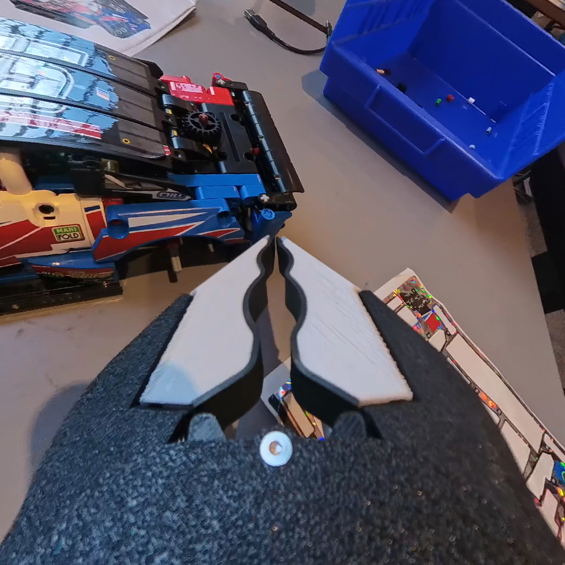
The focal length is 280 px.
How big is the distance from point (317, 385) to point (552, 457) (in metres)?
0.236

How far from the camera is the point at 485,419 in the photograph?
6.3 cm

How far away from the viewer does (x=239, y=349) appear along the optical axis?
0.077m

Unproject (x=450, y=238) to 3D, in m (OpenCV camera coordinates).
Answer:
(0.162, -0.043, 0.272)

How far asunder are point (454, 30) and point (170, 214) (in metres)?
0.517

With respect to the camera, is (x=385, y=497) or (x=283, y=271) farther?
(x=283, y=271)

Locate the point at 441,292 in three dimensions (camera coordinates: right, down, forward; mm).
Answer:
(132, 8, 236)

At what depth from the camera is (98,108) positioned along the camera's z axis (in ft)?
0.378

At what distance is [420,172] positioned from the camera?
11.41 inches

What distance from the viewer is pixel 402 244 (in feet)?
0.805

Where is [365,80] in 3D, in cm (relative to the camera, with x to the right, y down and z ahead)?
(7.7, -18.8, 25.4)

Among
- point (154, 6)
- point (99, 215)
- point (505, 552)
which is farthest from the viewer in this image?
point (154, 6)

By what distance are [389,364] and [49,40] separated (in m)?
0.190

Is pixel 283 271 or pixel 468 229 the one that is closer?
pixel 283 271

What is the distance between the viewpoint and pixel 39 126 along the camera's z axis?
10.0 centimetres

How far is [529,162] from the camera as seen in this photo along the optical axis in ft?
0.755

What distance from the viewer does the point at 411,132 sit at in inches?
10.33

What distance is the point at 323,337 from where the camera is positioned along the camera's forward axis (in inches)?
3.18

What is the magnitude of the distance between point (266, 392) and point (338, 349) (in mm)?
92

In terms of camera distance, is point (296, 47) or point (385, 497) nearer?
point (385, 497)

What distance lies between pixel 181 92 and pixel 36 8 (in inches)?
6.93

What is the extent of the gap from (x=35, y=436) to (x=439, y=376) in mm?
155

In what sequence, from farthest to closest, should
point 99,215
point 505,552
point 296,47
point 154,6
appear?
point 296,47 > point 154,6 > point 99,215 > point 505,552
